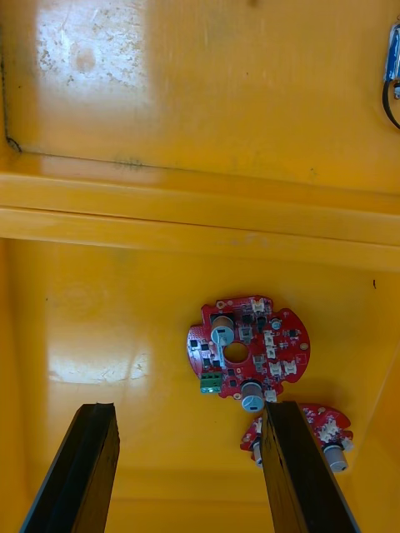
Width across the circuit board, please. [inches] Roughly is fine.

About 4 inches.

